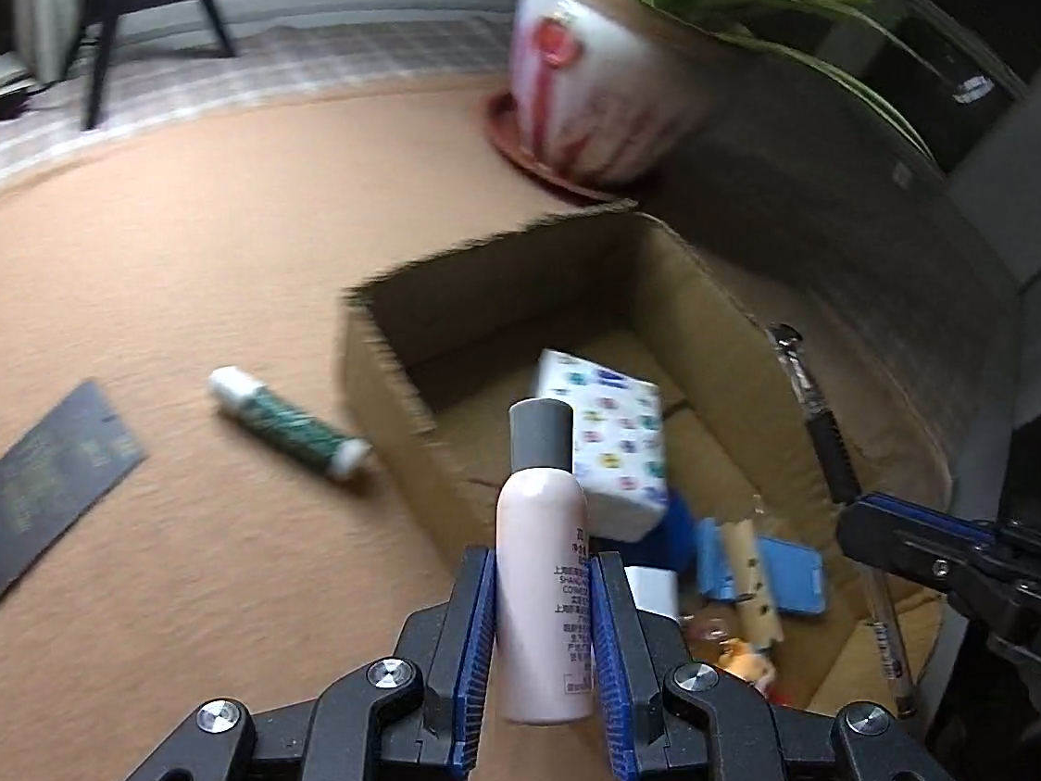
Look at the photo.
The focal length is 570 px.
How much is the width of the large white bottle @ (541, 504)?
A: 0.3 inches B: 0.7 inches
B
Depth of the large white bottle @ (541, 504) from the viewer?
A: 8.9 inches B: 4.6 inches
B
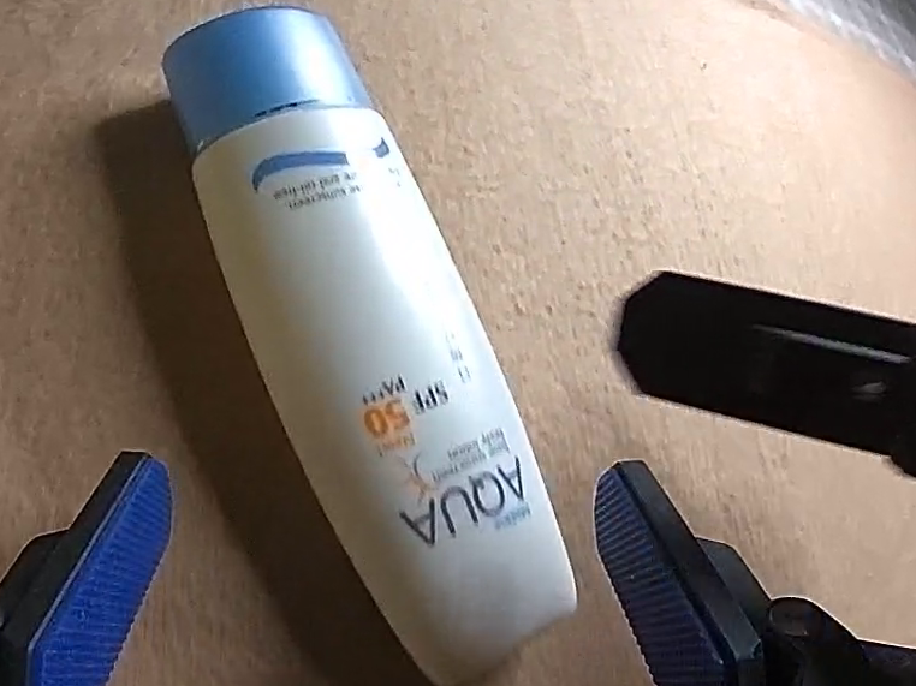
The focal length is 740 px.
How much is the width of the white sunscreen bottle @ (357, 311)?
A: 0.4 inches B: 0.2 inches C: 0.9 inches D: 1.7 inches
D
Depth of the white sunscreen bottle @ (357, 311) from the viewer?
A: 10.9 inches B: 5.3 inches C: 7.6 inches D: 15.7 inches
B
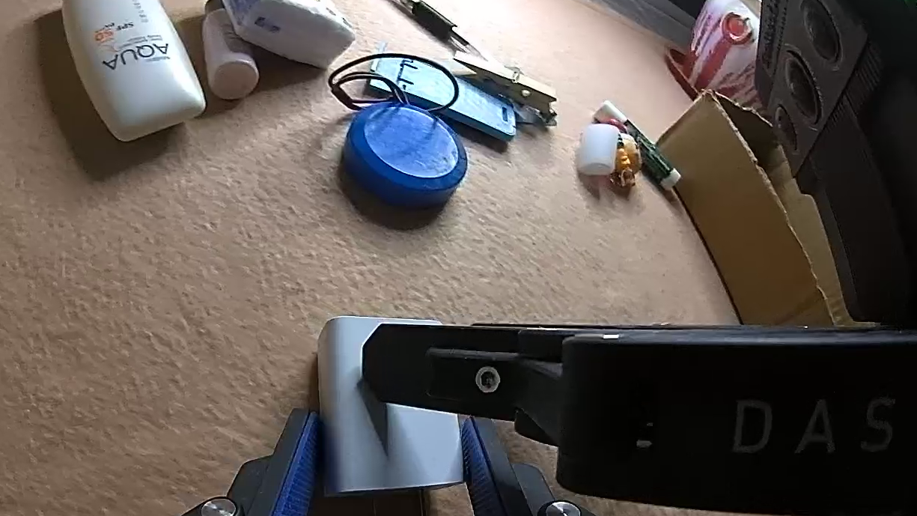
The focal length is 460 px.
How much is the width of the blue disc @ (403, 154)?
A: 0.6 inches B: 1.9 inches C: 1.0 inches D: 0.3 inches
B
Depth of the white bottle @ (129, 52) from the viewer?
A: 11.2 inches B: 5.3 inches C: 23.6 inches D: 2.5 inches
B
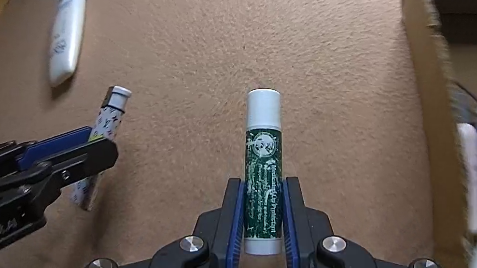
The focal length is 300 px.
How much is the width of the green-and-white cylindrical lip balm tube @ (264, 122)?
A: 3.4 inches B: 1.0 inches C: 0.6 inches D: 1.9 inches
C
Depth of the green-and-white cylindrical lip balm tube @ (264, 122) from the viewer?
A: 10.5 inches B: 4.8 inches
B
